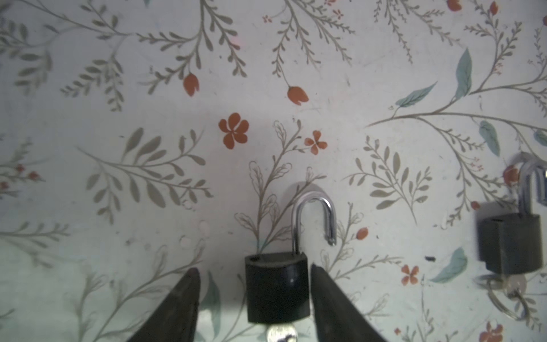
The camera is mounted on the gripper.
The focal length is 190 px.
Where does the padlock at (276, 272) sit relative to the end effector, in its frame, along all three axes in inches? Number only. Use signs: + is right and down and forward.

[+0.4, -0.3, -0.1]

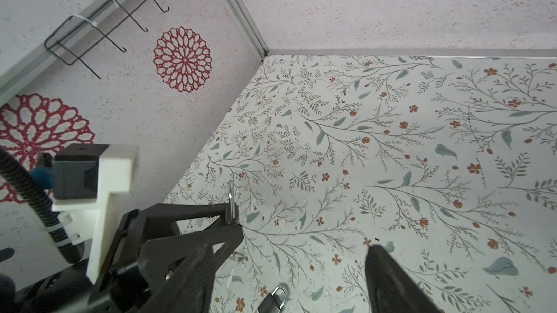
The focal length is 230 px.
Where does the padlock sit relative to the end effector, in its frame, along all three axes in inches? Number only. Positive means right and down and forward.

[-1.1, +12.0, +5.4]

